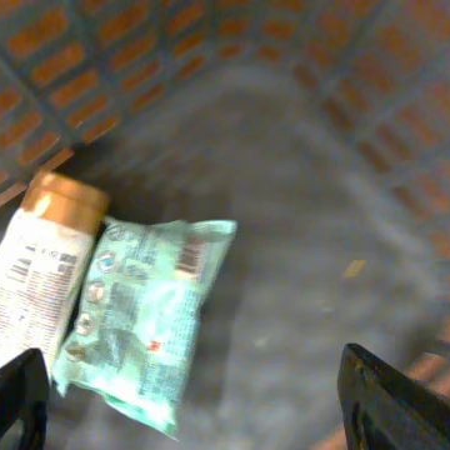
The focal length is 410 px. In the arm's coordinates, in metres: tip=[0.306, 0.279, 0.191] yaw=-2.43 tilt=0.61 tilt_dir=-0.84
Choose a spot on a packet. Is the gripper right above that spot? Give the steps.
Packet: pixel (129, 344)
Going straight down, the gripper lands at: (197, 323)
Offset right in the image ~ -0.037 m
Offset up in the image ~ -0.011 m
Image right, in the arm's axes = (cos(yaw), sin(yaw)) = (cos(-2.43), sin(-2.43)) = (-0.757, -0.653)
Image up, in the arm's axes = (-sin(yaw), cos(yaw)) = (0.653, -0.757)
Move = offset right * image right + offset up * image up = -0.037 * (-0.757, -0.653) + (-0.011) * (0.653, -0.757) = (0.021, 0.032) m
Target = tip + move = (0.306, 0.279) + (0.021, 0.032) = (0.327, 0.311) m
Distance to move = sqrt(0.021**2 + 0.032**2) = 0.038 m
Lined up (within 0.02 m)? 0.038 >= 0.02, so no
